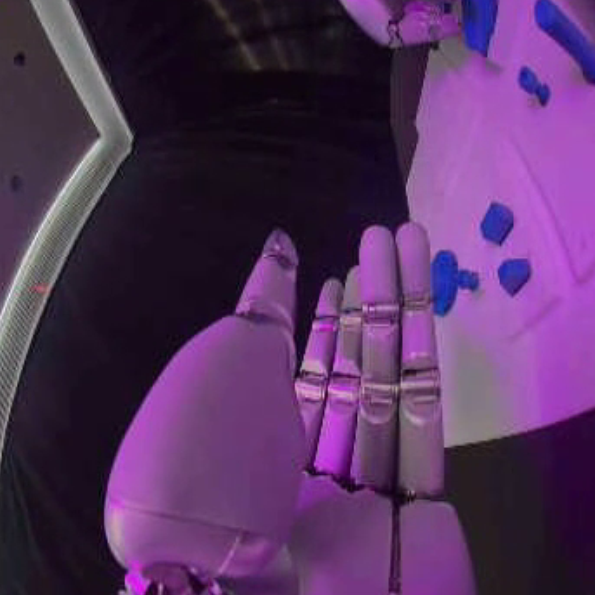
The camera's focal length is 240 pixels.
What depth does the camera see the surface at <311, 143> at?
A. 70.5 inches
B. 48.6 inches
B
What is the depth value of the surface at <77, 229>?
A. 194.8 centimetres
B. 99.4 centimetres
B
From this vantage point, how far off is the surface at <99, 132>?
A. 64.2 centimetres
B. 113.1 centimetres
B
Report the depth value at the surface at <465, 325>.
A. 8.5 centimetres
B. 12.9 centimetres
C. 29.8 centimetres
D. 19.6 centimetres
D
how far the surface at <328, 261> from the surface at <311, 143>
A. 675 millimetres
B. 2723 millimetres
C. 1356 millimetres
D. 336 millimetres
A
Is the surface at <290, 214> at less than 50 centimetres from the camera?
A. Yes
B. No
B
